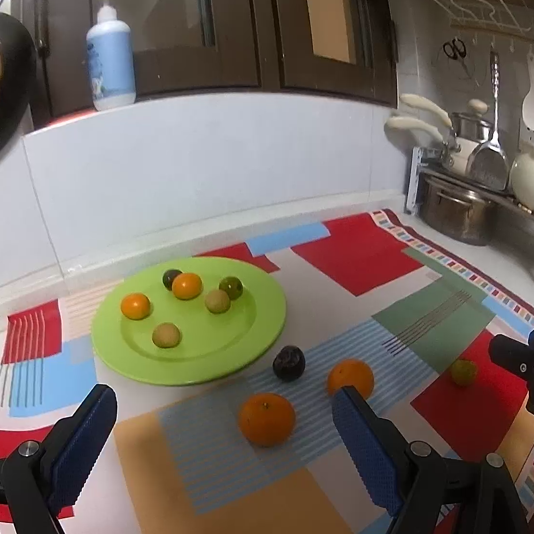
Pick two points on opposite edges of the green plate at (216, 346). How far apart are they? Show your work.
Physical size ≈ 21.3 cm
Opposite edges: (92, 341), (285, 301)
Size in pixels = √((285 − 92)² + (341 − 301)²) = 197 px
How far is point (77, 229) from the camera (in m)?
0.351
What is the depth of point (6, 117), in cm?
21.1
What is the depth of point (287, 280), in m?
0.385
